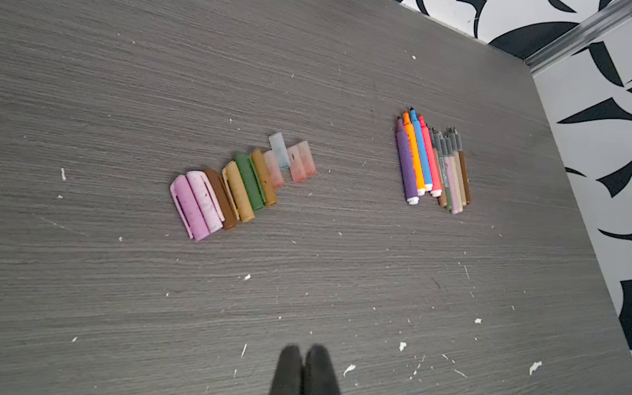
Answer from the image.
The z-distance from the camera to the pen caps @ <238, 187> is 0.368 m.
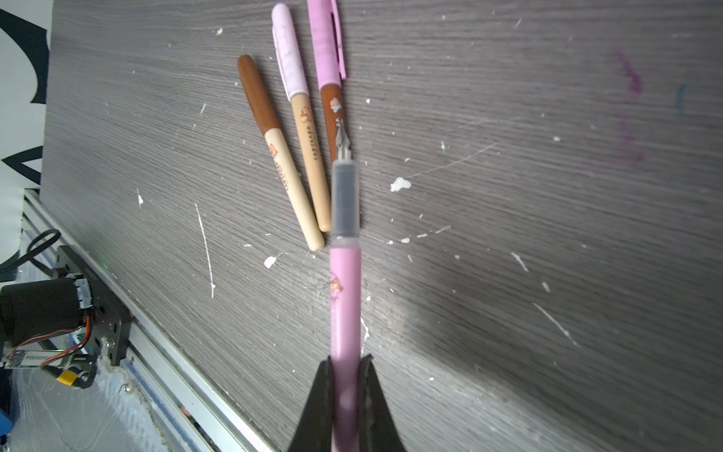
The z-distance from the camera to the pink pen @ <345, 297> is 0.089 m.
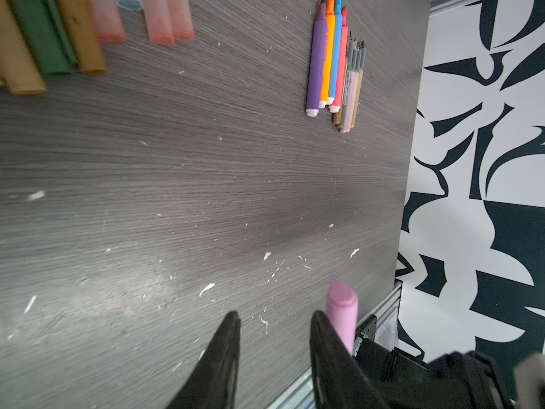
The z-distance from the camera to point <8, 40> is 0.103 m.
